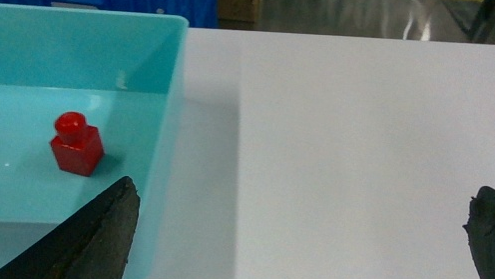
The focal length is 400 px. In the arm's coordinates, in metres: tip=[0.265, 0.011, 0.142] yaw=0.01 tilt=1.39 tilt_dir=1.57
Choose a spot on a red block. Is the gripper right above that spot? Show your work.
Red block: at (78, 149)
Spot straight below the gripper: below the picture
Offset right in the picture ≈ -0.155 m
Offset up in the picture ≈ 0.174 m
Picture right, in the arm's axes = (cos(yaw), sin(yaw)) = (cos(0.01), sin(0.01)) = (1.000, 0.010)
Picture up, in the arm's axes = (-sin(yaw), cos(yaw)) = (-0.010, 1.000)
Move = offset right · picture right + offset up · picture up = -0.155 · (1.000, 0.010) + 0.174 · (-0.010, 1.000) = (-0.157, 0.172) m
Goal = tip + move = (0.265, 0.011) + (-0.157, 0.172) = (0.108, 0.183) m
Length of the move = √((-0.157)² + 0.172²) = 0.233 m
Lined up (within 0.02 m)? 0.233 ≥ 0.02, so no
